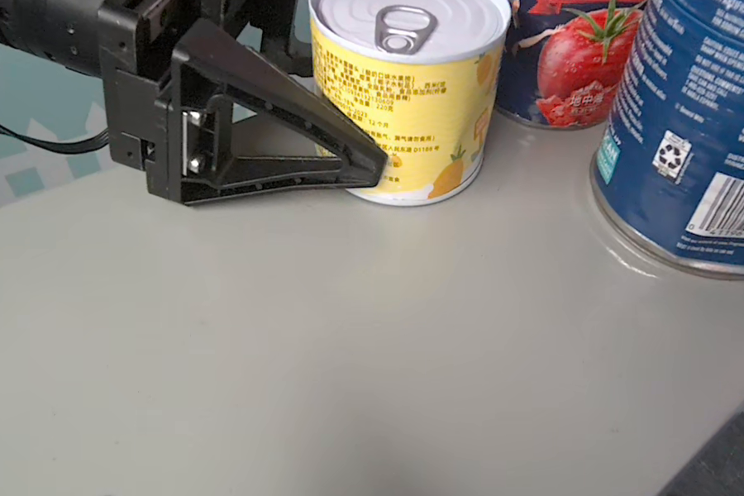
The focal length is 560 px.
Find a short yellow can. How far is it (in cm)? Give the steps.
Pixel: (408, 20)
Endpoints: (317, 81), (494, 81)
Size in pixels = 494 − 317 = 177 px
Actual size ≈ 6.5 cm
Distance = focal length × actual size / size in pixels = 560 × 6.5 / 177 = 20.6 cm
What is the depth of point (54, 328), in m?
0.179
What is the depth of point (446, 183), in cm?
22.3
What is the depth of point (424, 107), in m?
0.197
